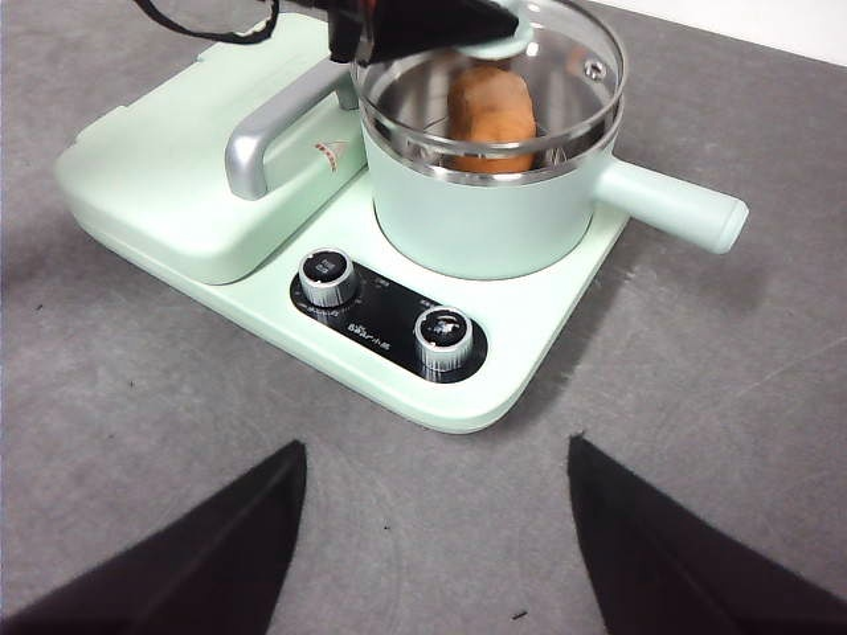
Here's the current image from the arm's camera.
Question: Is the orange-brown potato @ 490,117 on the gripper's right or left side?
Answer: It's right for the orange-brown potato @ 490,117.

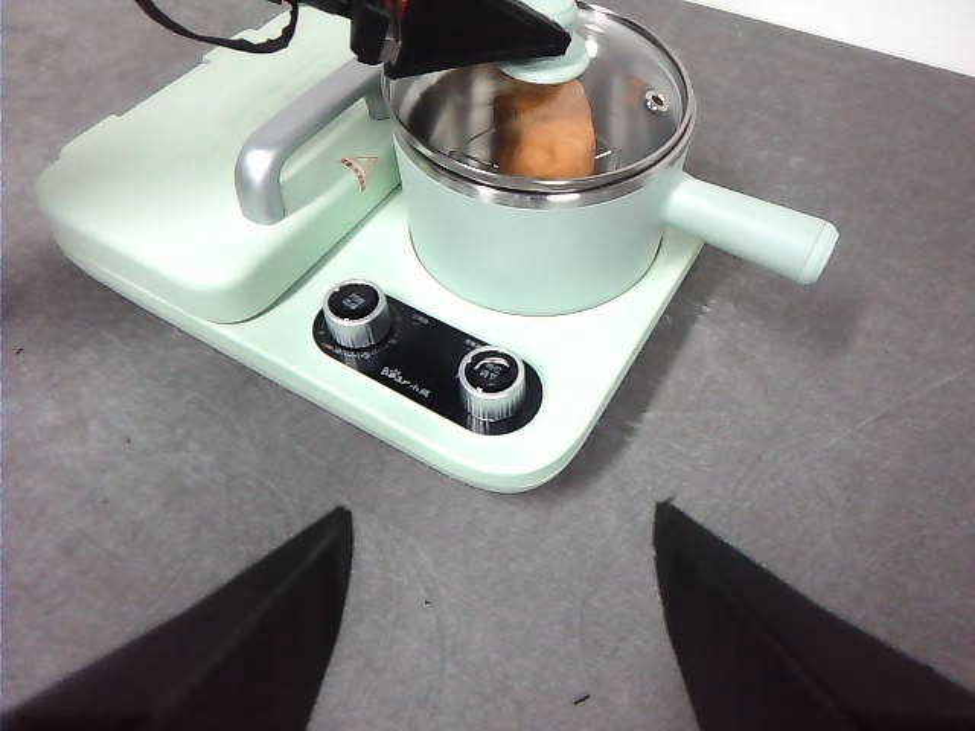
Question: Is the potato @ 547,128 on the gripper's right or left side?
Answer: It's right for the potato @ 547,128.

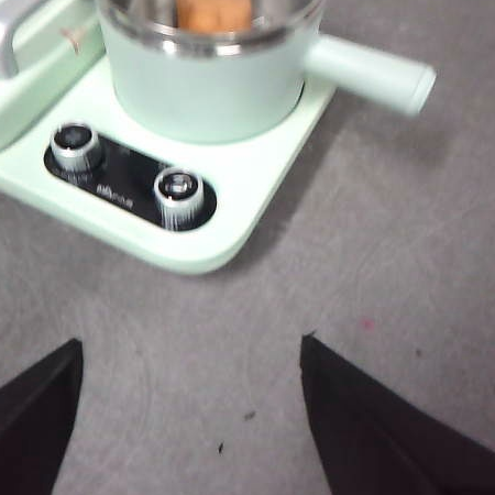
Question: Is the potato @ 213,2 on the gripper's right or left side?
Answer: It's right for the potato @ 213,2.

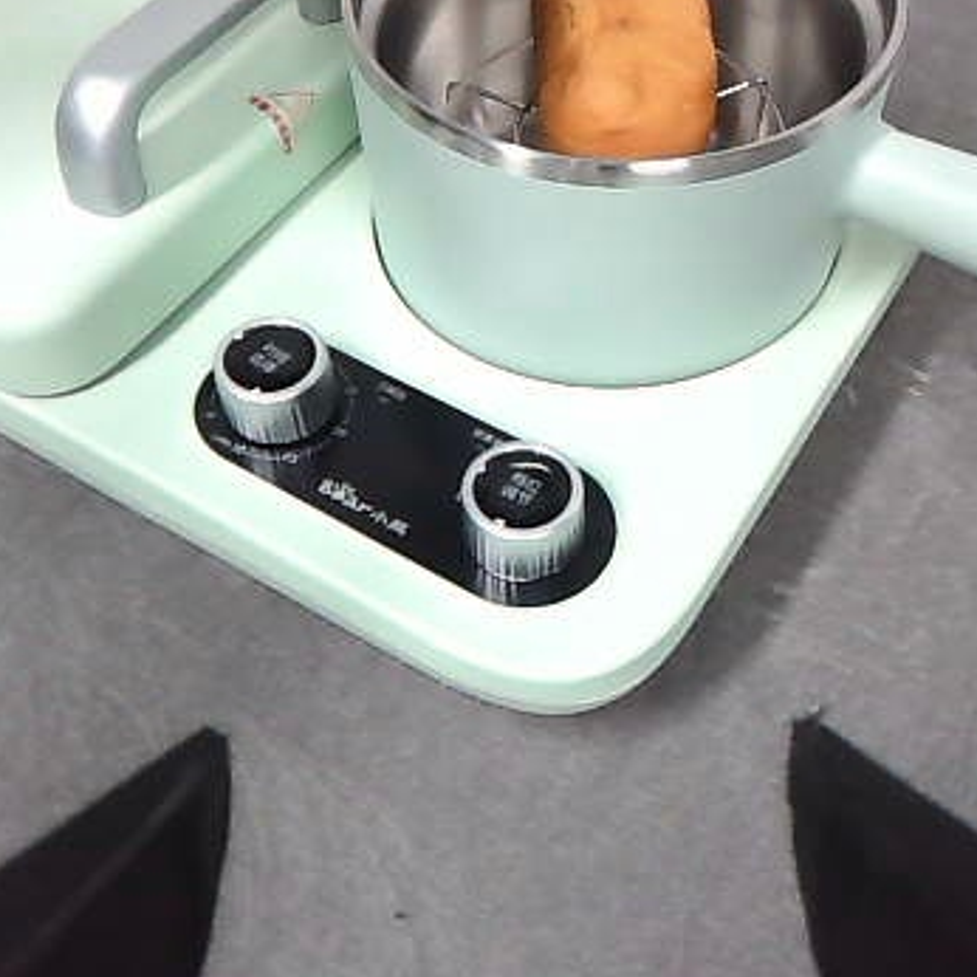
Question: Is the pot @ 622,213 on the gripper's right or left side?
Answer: It's right for the pot @ 622,213.

